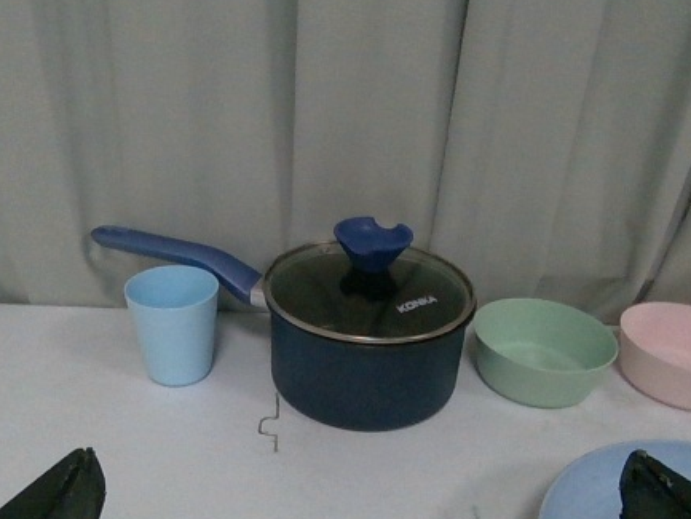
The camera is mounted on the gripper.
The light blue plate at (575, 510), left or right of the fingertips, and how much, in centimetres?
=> right by 17.2
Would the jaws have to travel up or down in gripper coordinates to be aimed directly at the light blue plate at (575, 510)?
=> down
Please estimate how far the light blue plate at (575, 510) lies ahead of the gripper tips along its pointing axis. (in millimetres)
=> 210
